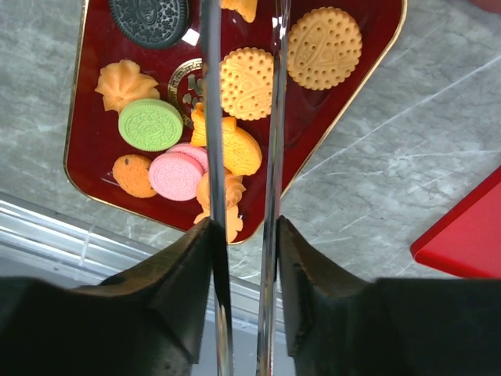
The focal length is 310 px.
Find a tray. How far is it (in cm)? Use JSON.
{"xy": [95, 144], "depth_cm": 24.6}
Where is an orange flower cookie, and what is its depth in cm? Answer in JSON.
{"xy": [122, 85], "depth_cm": 20.8}
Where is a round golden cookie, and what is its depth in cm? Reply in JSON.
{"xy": [326, 37], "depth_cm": 18.3}
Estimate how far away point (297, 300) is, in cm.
7.6
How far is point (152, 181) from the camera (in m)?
0.25
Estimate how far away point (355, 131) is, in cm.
23.6
